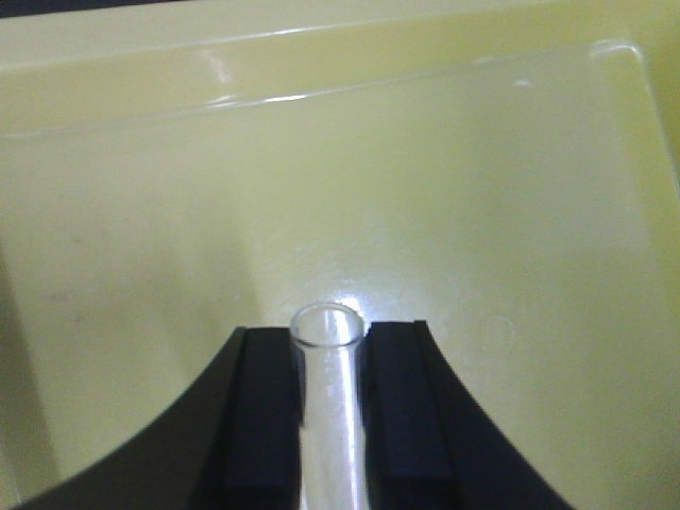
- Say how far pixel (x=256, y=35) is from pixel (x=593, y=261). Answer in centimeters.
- approx. 16.8 cm
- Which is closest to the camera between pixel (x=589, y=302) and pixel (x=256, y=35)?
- pixel (x=256, y=35)
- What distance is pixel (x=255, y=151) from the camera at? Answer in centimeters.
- approx. 18.6 cm
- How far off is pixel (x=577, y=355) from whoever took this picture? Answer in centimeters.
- approx. 22.1 cm
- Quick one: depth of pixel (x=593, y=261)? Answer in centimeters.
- approx. 22.8 cm
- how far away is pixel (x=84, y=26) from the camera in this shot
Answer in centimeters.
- approx. 14.5 cm
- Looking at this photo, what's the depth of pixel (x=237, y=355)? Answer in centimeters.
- approx. 9.7 cm
